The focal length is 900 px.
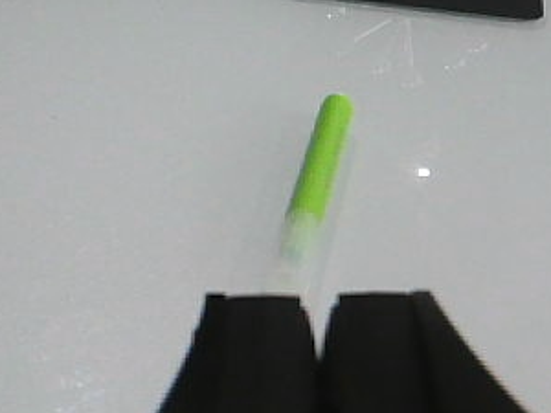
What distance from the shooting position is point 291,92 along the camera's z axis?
0.46m

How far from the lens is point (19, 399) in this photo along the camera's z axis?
0.31 metres

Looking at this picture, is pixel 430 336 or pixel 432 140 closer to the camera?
pixel 430 336

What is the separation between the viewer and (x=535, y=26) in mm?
531

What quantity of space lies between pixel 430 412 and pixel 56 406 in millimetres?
231

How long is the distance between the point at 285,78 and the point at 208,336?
378 millimetres

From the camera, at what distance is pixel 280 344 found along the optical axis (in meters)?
0.11

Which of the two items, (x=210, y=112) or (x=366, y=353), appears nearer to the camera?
(x=366, y=353)

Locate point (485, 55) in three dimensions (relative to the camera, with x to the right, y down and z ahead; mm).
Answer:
(118, -84, 500)

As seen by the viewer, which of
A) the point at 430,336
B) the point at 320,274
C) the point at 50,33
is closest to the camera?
the point at 430,336

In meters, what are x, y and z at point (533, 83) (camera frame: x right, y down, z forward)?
(0.138, -0.066, 0.478)

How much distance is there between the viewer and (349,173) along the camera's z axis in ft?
1.34

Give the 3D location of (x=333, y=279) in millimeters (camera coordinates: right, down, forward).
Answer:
(22, 28, 353)

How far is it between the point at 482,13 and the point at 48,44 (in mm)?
256

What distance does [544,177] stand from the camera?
412 mm

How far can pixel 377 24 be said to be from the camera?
0.53m

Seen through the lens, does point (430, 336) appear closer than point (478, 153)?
Yes

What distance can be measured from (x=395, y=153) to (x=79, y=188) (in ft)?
0.47

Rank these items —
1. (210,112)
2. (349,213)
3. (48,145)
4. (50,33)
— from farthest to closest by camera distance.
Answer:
1. (50,33)
2. (210,112)
3. (48,145)
4. (349,213)

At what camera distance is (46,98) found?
0.45 metres

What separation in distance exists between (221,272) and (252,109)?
4.72 inches

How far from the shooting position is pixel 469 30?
1.726ft

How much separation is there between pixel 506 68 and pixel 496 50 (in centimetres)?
2.2
